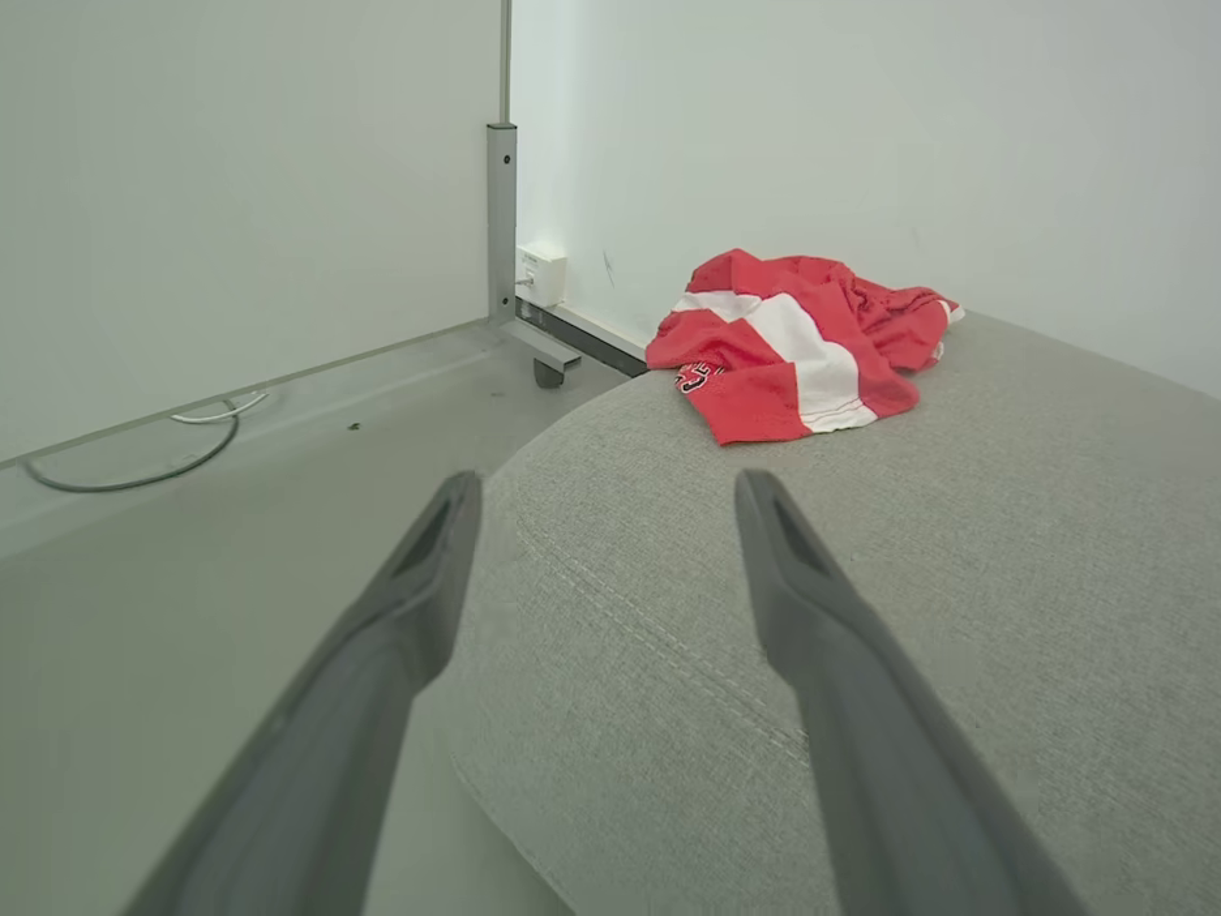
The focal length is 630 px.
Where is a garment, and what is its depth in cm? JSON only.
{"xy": [788, 337], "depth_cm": 37.2}
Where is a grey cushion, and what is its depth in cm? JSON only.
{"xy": [1142, 568], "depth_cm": 26.8}
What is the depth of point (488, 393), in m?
0.94
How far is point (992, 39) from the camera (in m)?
0.58
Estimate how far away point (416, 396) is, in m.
0.91
